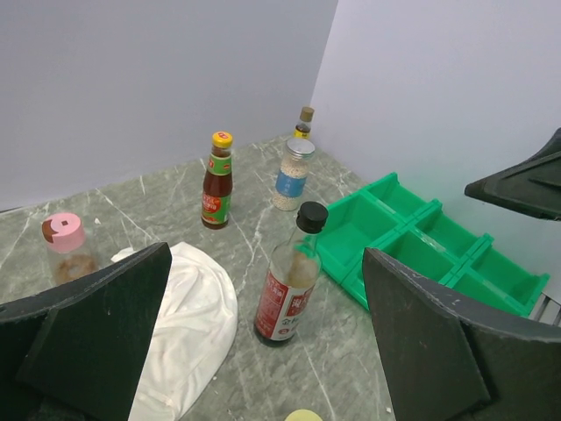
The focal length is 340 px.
1. Of the two, the spot at pixel (x=510, y=189) and the spot at pixel (x=166, y=397), which one is farther back?
The spot at pixel (x=166, y=397)
2. In terms of distance from the camera, does the spot at pixel (x=542, y=197) exceed the spot at pixel (x=45, y=210)?
No
3. Where along the depth axis is the spot at pixel (x=135, y=333), counting from the camera, in cm?
11.5 cm
4. Say the depth of the spot at pixel (x=297, y=251). In cm, please.
39.0 cm
5. How far from the spot at pixel (x=542, y=197) is the spot at pixel (x=297, y=251), in cm?
23.2 cm
6. Say the depth of the spot at pixel (x=28, y=117). In cm, please.
53.9 cm
7. Measure the spot at pixel (x=28, y=117) to the spot at pixel (x=45, y=210), straight line. In cm, please.
16.6 cm
8. distance the spot at pixel (x=166, y=397) and the spot at pixel (x=510, y=189)
In cm, please.
44.0 cm
